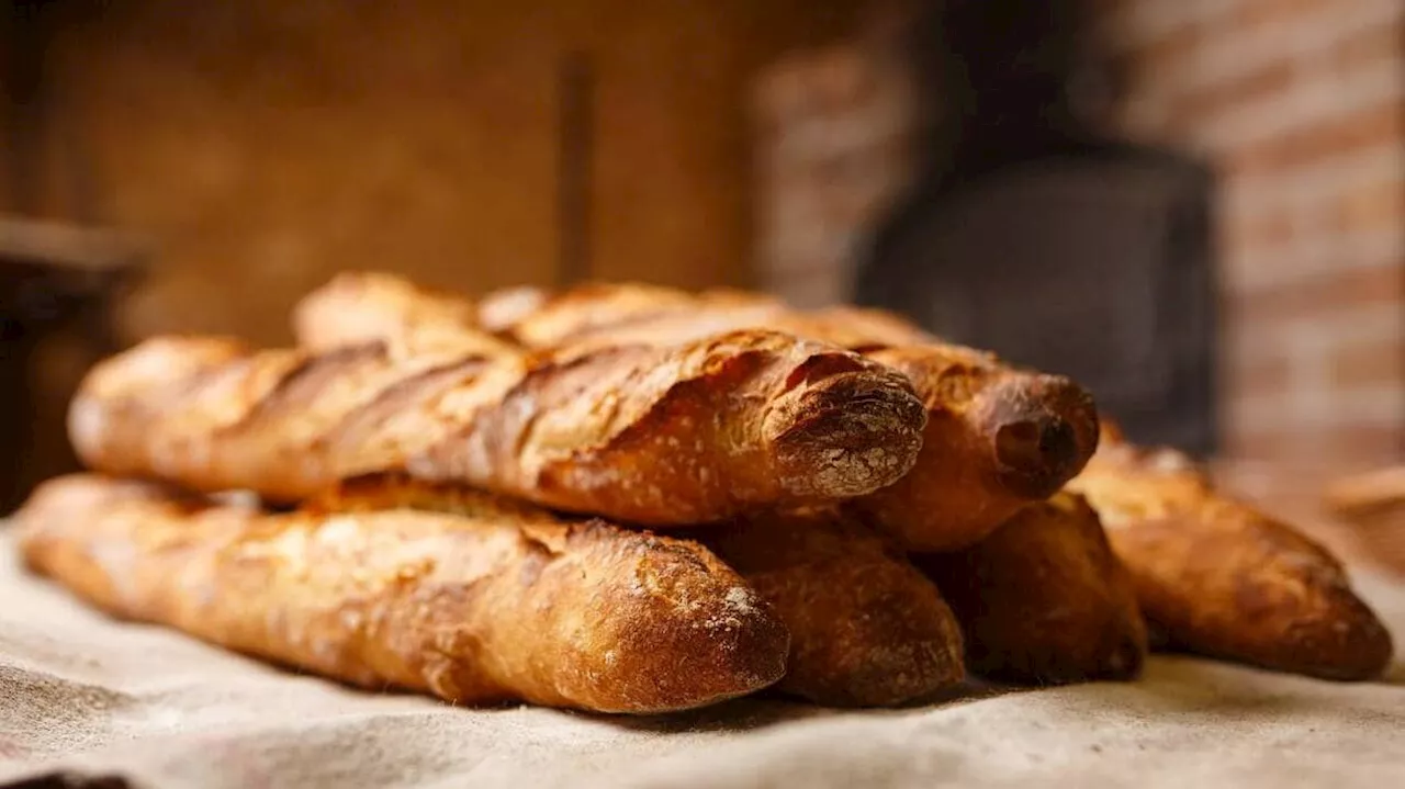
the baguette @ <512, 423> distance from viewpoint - 79.1 centimeters
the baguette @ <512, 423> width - 5.4 centimeters
